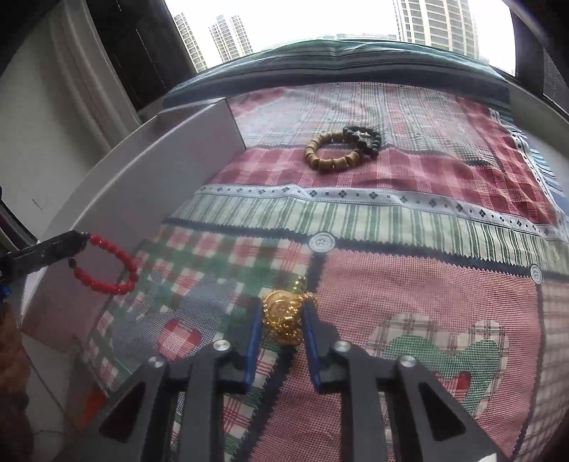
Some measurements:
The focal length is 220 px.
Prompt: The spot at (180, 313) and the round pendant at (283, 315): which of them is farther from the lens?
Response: The spot at (180, 313).

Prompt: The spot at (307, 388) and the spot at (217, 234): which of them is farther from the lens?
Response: The spot at (217, 234).

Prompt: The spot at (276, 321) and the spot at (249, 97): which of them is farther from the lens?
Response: The spot at (249, 97).

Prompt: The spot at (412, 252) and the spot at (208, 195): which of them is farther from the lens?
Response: The spot at (208, 195).

